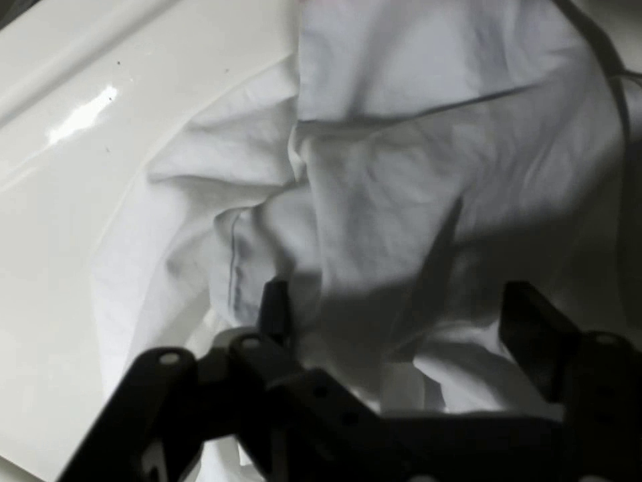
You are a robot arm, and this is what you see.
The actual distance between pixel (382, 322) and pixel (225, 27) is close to 151 mm.
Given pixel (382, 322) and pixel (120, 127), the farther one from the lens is pixel (120, 127).
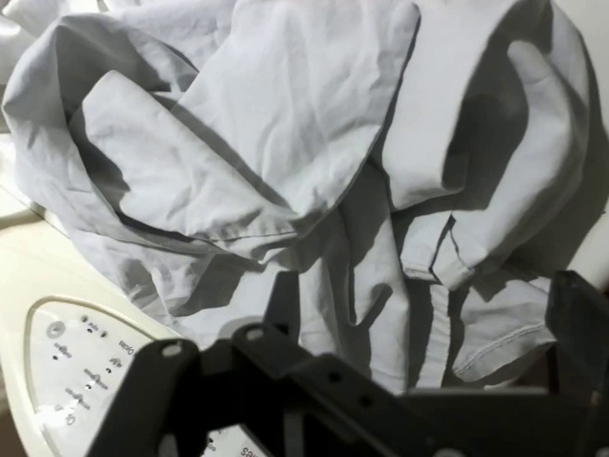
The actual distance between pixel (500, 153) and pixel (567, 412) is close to 156 mm.
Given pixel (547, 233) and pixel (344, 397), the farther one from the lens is pixel (547, 233).
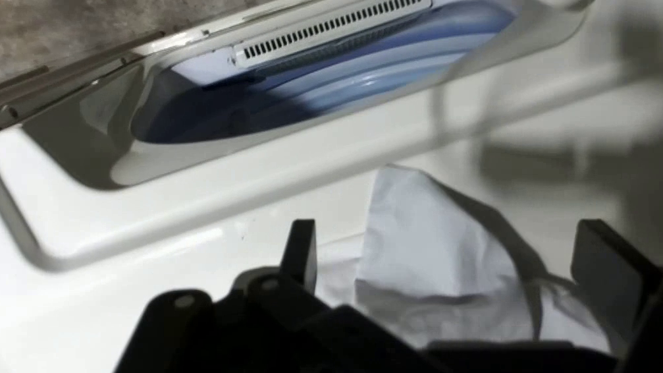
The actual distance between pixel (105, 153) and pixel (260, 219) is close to 193 mm.
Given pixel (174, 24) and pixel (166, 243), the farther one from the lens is pixel (174, 24).
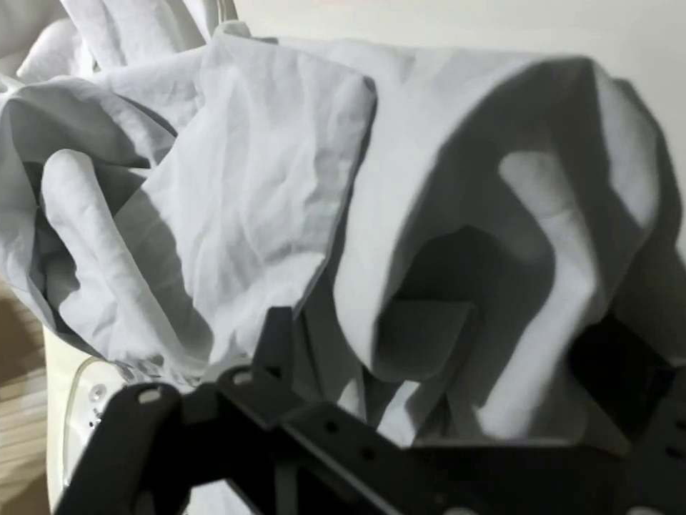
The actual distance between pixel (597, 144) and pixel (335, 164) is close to 70 mm.
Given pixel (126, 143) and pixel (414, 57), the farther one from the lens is pixel (126, 143).
